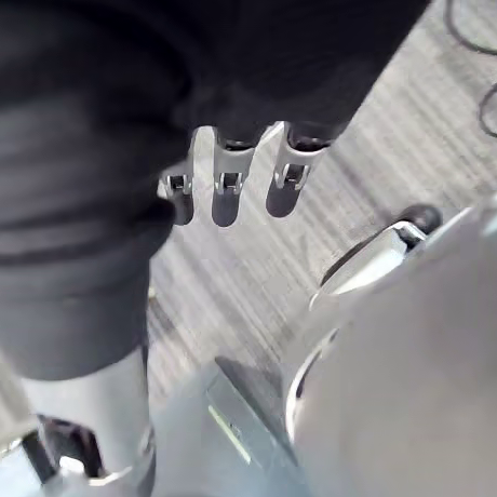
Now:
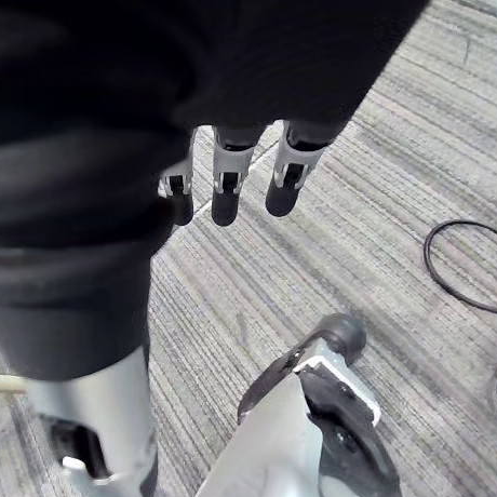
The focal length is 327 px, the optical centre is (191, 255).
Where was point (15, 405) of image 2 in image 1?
hidden
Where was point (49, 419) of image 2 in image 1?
on the gripper
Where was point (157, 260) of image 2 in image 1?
hidden
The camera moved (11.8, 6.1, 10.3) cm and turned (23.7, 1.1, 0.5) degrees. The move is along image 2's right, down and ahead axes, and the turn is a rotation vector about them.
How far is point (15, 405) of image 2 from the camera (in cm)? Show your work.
In image 1: hidden, so can't triangulate
Depth by eye ≈ 52.7 cm
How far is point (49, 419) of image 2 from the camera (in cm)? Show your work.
In image 1: it moves with the camera, so can't triangulate
Depth by eye ≈ 6.7 cm
